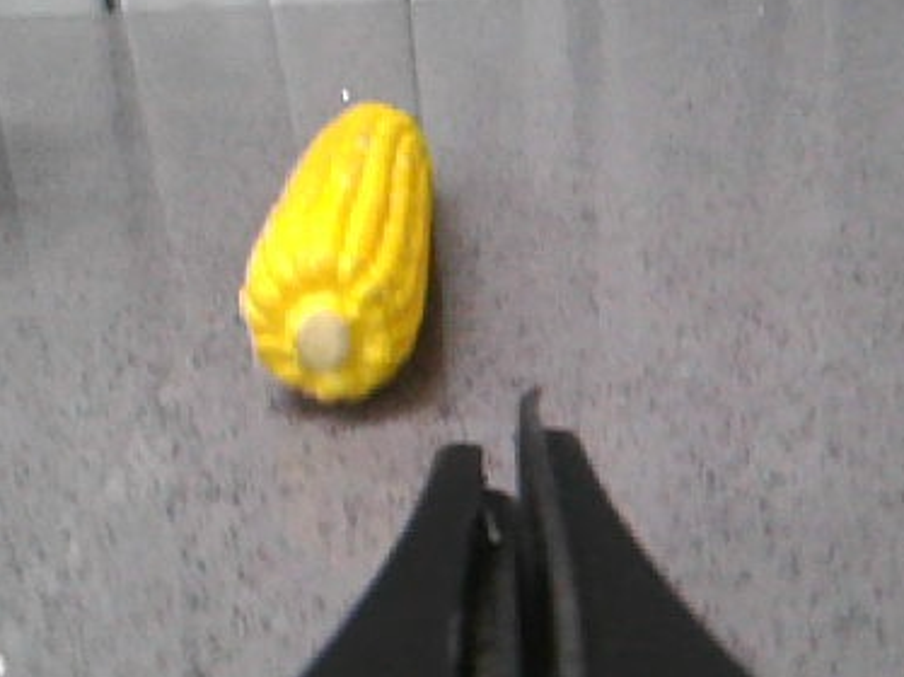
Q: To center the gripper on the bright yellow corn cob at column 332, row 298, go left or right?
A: Hmm, left.
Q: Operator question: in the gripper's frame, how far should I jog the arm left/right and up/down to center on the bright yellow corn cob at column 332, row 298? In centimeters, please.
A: The gripper should go 4.4 centimeters to the left and 5.9 centimeters down.
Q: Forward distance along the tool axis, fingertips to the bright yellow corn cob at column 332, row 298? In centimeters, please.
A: Approx. 18.0 centimeters.
